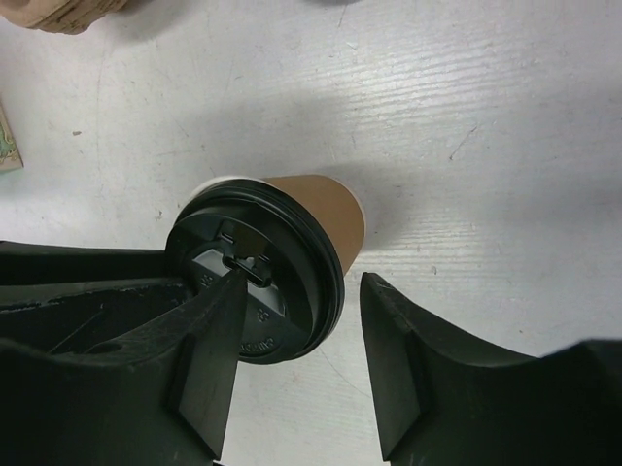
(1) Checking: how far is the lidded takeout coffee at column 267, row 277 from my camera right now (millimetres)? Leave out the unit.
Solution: 150
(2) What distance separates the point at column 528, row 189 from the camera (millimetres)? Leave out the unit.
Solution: 199
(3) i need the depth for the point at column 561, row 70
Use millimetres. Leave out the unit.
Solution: 178
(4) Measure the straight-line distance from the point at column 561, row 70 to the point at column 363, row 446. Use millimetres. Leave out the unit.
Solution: 283
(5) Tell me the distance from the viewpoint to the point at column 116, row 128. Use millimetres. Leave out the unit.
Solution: 320
